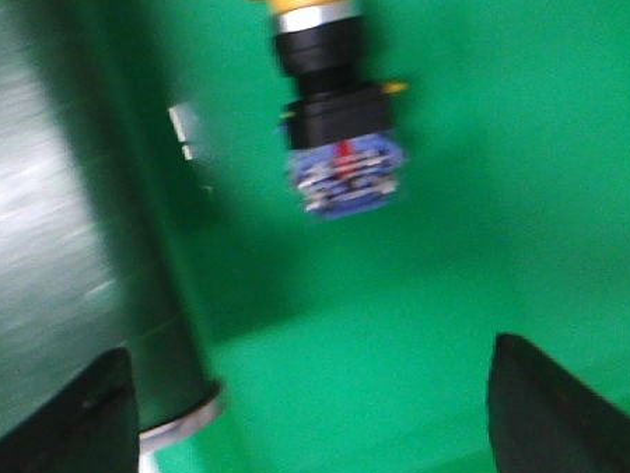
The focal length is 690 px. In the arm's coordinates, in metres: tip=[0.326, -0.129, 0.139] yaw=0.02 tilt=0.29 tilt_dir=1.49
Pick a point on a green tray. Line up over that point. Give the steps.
Green tray: at (567, 31)
Where the gripper would land: (309, 270)
Error right in the image ≈ 0.093 m
Error up in the image ≈ 0.082 m
Image right, in the arm's axes = (cos(yaw), sin(yaw)) = (cos(0.02), sin(0.02)) = (1.000, 0.020)
Image up, in the arm's axes = (-sin(yaw), cos(yaw)) = (-0.020, 1.000)
Move = error right × image right + error up × image up = 0.093 × (1.000, 0.020) + 0.082 × (-0.020, 1.000) = (0.091, 0.084) m
New position = tip + move = (0.326, -0.129) + (0.091, 0.084) = (0.417, -0.045) m
Distance to move = √(0.091² + 0.084²) = 0.124 m
Lined up already (within 0.02 m)? 0.124 ≥ 0.02, so no
